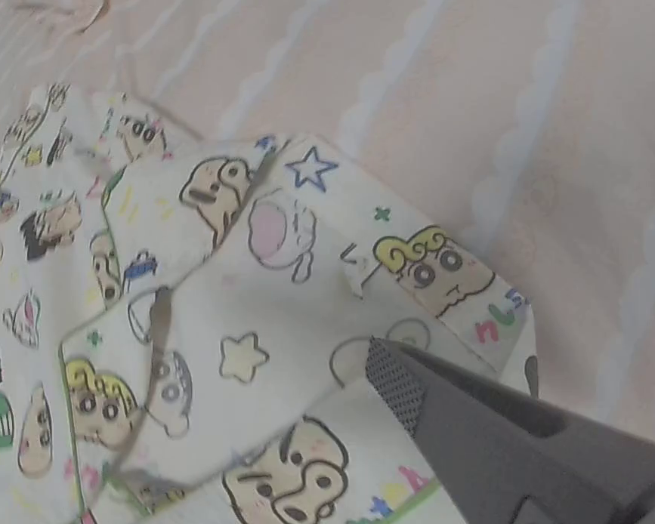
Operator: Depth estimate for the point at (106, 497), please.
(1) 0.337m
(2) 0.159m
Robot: 2
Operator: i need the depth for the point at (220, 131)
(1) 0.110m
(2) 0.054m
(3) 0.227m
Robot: 3
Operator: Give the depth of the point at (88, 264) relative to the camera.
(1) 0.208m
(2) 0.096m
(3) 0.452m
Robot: 1
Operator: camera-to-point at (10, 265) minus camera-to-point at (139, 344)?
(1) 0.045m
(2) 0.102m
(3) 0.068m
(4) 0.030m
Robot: 1
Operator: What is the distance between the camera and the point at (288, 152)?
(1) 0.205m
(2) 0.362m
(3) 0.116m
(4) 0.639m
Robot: 1
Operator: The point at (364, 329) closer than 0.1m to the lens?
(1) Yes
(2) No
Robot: 2
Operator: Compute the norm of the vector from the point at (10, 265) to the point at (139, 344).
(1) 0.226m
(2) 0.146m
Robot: 2
